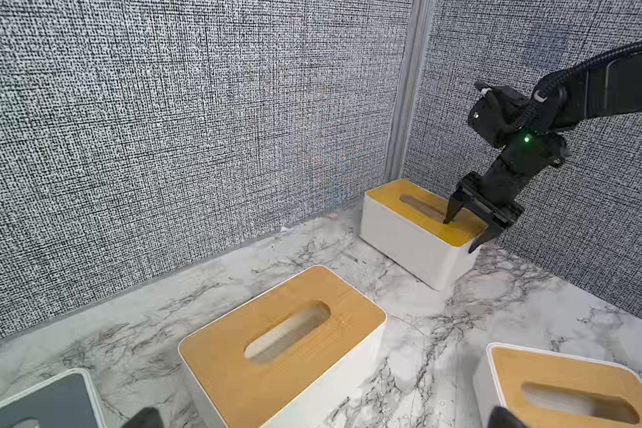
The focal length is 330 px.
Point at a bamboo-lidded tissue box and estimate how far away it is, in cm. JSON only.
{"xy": [275, 362], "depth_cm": 32.7}
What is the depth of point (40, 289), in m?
0.482
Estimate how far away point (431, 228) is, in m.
0.548
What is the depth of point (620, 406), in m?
0.368
